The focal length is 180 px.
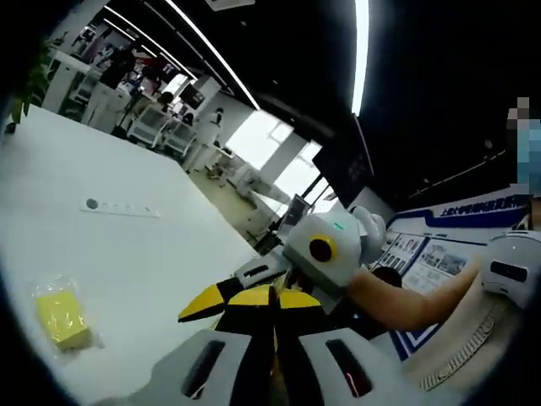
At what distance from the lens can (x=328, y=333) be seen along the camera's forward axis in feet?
0.171

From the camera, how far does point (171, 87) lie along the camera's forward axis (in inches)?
179.94

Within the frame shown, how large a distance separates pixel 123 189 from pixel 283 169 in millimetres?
4922

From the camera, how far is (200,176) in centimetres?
405.5

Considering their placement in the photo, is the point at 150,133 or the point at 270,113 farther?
the point at 270,113

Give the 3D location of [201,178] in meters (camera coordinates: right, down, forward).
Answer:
(-1.726, -0.579, 3.993)

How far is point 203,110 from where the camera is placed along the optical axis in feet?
19.168

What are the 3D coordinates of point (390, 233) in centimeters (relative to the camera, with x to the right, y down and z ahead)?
(271.0, 69.6, 351.4)

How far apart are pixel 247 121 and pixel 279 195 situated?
2.836 metres

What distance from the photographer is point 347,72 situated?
192.9cm

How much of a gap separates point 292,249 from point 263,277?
40mm

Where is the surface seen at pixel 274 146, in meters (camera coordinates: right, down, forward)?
(0.004, -1.738, 5.335)

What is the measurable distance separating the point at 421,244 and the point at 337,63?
288.5 cm

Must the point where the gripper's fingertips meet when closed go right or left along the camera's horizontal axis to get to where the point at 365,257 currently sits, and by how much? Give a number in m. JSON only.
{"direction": "right", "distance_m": 0.090}

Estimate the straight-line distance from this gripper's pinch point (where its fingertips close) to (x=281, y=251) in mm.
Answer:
68

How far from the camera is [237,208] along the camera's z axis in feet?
13.317

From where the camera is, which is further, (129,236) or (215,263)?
(215,263)

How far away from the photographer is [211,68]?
432.3cm

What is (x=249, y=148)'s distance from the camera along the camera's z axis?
5.449 m

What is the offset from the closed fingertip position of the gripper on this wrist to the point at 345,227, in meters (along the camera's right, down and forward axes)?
(0.064, -0.029, 0.022)

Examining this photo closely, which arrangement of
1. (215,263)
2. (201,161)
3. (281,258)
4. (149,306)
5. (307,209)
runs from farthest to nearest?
(201,161) → (307,209) → (215,263) → (149,306) → (281,258)

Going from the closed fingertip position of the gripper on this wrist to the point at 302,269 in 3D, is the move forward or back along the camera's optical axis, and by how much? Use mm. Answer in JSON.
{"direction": "forward", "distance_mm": 49}

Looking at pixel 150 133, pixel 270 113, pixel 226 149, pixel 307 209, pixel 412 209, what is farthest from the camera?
pixel 270 113

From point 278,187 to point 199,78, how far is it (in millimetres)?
5091

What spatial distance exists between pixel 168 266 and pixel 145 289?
0.381 feet

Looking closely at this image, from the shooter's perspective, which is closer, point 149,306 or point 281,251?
point 281,251

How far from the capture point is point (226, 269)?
0.574 metres
